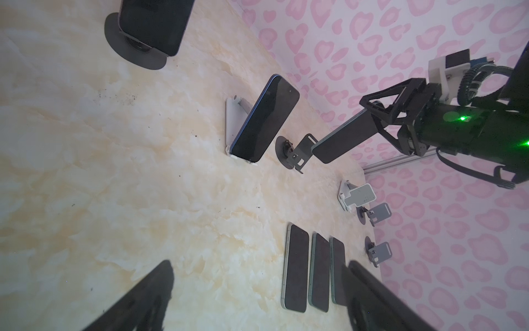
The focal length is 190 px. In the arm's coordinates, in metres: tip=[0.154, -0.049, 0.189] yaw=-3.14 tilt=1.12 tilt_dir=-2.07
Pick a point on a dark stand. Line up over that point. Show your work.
Dark stand: at (146, 56)
Where the gripper would land: (141, 267)
Gap right in the picture ≈ -0.060 m, ignoring height (the point only appears right of the landing spot because of the viewpoint)
Gap up in the picture ≈ 0.273 m
Picture right, in the arm's axes = (cos(yaw), sin(yaw)) = (cos(-3.14), sin(-3.14)) = (-1.000, -0.002)
Picture up, in the arm's axes = (-sin(yaw), cos(yaw)) = (0.002, -1.000)
Move = gap right * picture right + gap up * picture up = -0.060 * (-1.000, -0.002) + 0.273 * (0.002, -1.000) = (0.061, -0.273) m
Target = tip + move = (0.154, -0.049) + (0.061, -0.273) = (0.215, -0.322) m
Length of the move = sqrt(0.061^2 + (-0.273)^2) = 0.280 m
Lined up before moving (within 0.02 m)? 0.280 >= 0.02, so no
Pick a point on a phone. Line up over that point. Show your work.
Phone: at (272, 108)
Where the gripper would land: (141, 267)
Gap right in the picture ≈ 0.118 m
Gap up in the picture ≈ 0.224 m
Picture right, in the arm's axes = (cos(yaw), sin(yaw)) = (cos(-3.14), sin(-3.14)) = (-1.000, -0.002)
Picture up, in the arm's axes = (-sin(yaw), cos(yaw)) = (0.002, -1.000)
Move = gap right * picture right + gap up * picture up = 0.118 * (-1.000, -0.002) + 0.224 * (0.002, -1.000) = (-0.118, -0.224) m
Target = tip + move = (0.154, -0.049) + (-0.118, -0.224) = (0.036, -0.273) m
Length of the move = sqrt((-0.118)^2 + (-0.224)^2) = 0.253 m
Lined up before moving (within 0.02 m)? 0.253 >= 0.02, so no
